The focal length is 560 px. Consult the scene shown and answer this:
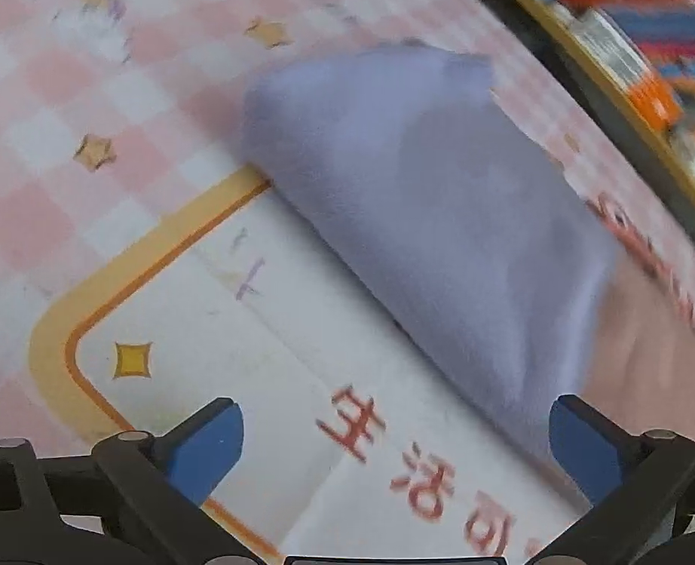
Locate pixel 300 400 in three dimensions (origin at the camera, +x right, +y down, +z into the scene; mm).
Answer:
(-17, 41, 193)

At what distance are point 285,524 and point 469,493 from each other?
3.18 inches

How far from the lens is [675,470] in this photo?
0.08 meters

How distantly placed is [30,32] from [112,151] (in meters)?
0.08

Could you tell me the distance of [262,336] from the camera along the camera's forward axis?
0.20 metres

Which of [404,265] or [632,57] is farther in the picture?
[632,57]

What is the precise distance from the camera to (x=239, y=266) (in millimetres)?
207

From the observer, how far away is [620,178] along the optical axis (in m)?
0.49

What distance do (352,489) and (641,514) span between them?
13.0cm

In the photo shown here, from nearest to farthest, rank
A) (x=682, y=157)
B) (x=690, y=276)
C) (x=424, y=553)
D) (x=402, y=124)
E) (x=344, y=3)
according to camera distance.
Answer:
(x=424, y=553) < (x=402, y=124) < (x=344, y=3) < (x=690, y=276) < (x=682, y=157)

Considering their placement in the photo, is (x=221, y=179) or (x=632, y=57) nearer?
(x=221, y=179)

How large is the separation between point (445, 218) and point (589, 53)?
41.0 centimetres

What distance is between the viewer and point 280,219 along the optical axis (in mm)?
229

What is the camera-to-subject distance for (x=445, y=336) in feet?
0.74

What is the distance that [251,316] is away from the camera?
0.652ft

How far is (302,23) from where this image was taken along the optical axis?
12.47 inches

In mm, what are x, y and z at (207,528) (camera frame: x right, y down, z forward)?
(-20, 33, 71)

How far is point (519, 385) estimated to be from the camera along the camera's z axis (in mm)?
224

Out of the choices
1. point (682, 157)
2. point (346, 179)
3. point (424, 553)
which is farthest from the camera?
point (682, 157)

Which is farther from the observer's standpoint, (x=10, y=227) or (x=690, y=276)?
(x=690, y=276)

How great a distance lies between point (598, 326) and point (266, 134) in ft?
0.72

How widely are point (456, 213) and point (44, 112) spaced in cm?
18.0

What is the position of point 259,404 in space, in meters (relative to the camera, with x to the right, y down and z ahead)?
(-0.029, 0.040, 0.183)
